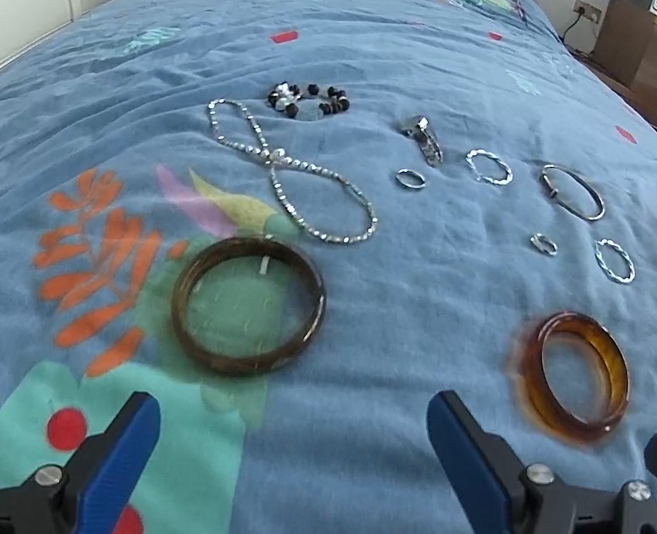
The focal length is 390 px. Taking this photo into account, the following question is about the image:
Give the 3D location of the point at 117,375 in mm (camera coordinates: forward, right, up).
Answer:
(153, -96, -49)

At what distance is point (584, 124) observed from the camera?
0.42 meters

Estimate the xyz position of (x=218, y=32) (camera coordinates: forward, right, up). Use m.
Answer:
(0.420, -0.133, 0.305)

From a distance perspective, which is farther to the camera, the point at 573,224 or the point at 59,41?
the point at 59,41

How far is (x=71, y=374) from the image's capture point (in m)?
0.15

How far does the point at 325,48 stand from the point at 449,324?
0.35m

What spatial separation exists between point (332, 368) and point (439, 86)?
0.33 metres

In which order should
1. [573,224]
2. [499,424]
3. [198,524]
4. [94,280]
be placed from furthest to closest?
[573,224]
[94,280]
[499,424]
[198,524]

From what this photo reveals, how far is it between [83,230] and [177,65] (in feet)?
0.78

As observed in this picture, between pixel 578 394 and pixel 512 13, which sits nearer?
pixel 578 394

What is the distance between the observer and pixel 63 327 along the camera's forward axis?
0.16 meters

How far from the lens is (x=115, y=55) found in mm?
381

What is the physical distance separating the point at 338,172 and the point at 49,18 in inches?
51.30

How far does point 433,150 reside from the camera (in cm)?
28.7

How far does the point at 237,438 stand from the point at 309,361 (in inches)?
1.84

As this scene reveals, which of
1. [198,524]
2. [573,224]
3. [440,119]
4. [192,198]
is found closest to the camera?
[198,524]

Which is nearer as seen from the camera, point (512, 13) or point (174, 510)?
point (174, 510)

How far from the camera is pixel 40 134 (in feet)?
0.88

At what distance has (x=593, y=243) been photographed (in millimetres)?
247

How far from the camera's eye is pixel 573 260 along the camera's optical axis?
0.760 feet

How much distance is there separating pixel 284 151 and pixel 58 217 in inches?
6.24

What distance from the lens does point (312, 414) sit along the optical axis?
0.15 meters

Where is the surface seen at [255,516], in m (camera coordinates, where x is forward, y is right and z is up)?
(0.122, -0.026, -0.093)
